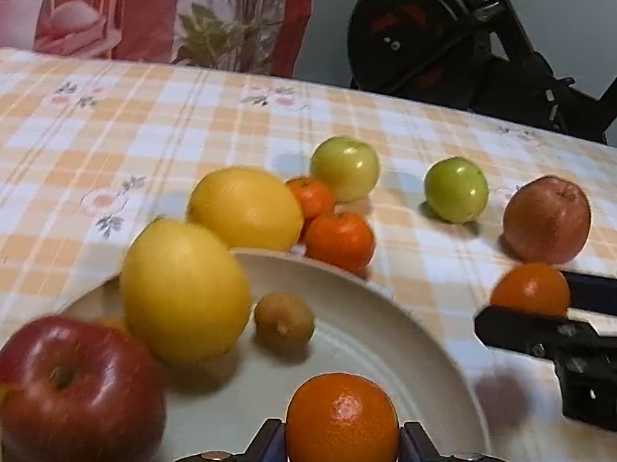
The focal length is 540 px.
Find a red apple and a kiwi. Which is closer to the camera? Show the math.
Red apple: pixel (80, 388), depth ≈ 15.3 cm
Kiwi: pixel (285, 321), depth ≈ 23.9 cm
Compare the depths: 15.3 < 23.9
Closer to the camera: red apple
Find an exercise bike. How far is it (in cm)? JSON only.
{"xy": [495, 38], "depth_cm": 128.4}
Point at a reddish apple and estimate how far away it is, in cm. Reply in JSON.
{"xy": [546, 220], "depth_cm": 33.5}
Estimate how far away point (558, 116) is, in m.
1.15
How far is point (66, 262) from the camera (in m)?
0.27
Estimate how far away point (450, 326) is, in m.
0.30
